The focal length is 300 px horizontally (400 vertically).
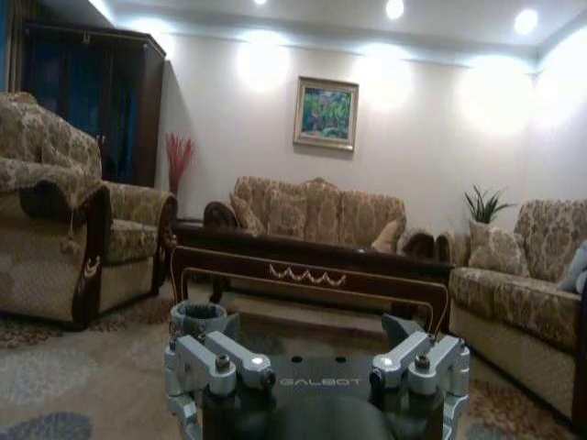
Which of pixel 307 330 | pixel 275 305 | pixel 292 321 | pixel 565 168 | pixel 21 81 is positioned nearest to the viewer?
pixel 307 330

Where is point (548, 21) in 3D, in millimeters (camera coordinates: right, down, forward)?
(2730, -1651, 3211)

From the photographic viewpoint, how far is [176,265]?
1.77 metres

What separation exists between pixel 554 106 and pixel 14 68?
247.11 inches

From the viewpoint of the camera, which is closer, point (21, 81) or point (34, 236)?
point (34, 236)

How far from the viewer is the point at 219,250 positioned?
177.7cm

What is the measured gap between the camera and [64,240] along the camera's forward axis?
1480 mm

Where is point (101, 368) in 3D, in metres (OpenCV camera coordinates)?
(-0.879, 0.486, 1.321)

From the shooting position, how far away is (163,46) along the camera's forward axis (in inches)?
154.39

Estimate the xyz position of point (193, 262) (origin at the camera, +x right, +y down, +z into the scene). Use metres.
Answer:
(-0.618, 0.170, 1.781)

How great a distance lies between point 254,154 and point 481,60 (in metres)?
3.01

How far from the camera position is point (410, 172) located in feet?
12.28

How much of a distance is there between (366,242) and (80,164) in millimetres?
2678

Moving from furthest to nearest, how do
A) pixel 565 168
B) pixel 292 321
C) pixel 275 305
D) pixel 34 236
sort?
1. pixel 565 168
2. pixel 275 305
3. pixel 292 321
4. pixel 34 236

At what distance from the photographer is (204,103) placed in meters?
3.88

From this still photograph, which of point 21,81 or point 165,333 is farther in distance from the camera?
point 21,81

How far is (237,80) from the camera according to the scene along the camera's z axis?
3865 millimetres

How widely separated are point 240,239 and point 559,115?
370.1 cm

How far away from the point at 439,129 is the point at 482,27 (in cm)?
94.4

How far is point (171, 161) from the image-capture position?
3692 mm

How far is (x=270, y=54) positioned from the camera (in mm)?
3850

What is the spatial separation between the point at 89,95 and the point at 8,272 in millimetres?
2573

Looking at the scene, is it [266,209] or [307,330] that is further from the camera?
[266,209]
